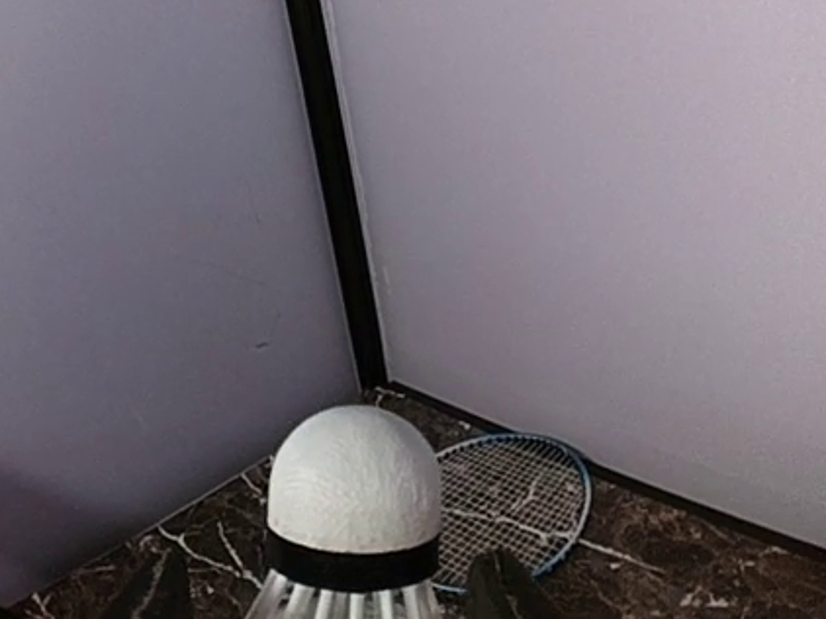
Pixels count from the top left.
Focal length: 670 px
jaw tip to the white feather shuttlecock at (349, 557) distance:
1.4 centimetres
